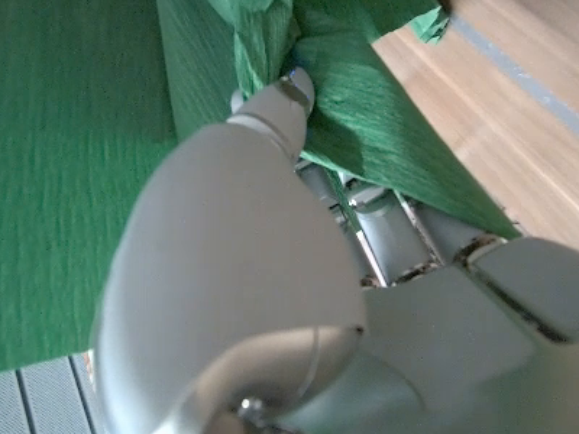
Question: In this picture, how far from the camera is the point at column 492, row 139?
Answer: About 14.1 in

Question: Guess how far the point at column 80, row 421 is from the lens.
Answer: About 53.1 in

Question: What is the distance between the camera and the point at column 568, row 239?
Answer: About 14.1 in

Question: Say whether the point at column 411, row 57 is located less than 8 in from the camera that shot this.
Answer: No

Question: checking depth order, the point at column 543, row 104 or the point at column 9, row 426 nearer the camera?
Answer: The point at column 543, row 104

